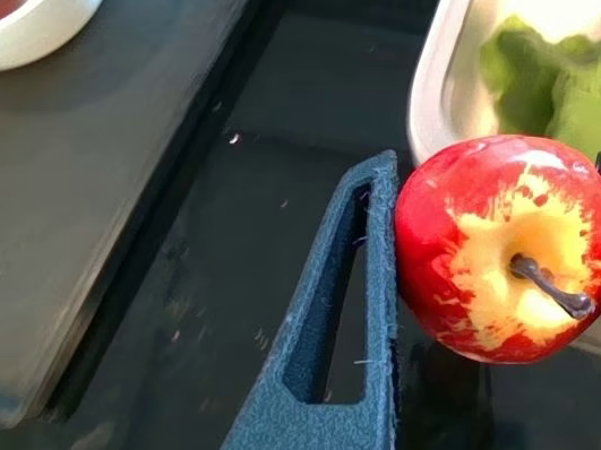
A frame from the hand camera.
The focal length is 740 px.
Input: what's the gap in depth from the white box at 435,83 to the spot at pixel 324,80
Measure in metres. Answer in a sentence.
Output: Along the optical axis, the spot at pixel 324,80 is offset behind the white box at 435,83 by 0.138m.
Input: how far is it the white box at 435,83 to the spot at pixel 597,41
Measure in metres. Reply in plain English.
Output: Straight-line distance, the white box at 435,83 to the spot at pixel 597,41: 0.145m.
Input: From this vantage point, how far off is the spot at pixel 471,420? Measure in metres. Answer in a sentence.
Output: Along the camera's viewing axis, the spot at pixel 471,420 is 0.278m out.
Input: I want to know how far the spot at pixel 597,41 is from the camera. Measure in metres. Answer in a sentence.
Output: The spot at pixel 597,41 has a depth from the camera of 0.295m.
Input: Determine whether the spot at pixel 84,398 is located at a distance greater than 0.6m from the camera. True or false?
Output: false
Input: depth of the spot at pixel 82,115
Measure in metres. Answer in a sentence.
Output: Seen from the camera, the spot at pixel 82,115 lies at a depth of 0.332m.
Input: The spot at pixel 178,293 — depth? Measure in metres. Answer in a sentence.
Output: The estimated depth of the spot at pixel 178,293 from the camera is 0.311m.
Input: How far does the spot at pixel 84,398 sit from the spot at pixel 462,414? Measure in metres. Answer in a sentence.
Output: Measured point to point, the spot at pixel 462,414 and the spot at pixel 84,398 are 0.147m apart.
